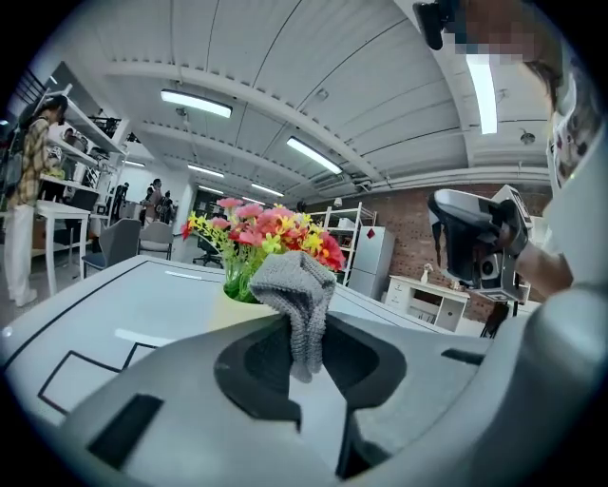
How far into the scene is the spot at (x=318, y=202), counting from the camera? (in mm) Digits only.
5311

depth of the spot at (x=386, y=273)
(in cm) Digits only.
262.4

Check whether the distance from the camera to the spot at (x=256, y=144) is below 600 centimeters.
yes

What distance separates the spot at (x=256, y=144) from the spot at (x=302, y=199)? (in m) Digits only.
3.103

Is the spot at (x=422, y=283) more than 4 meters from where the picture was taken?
no

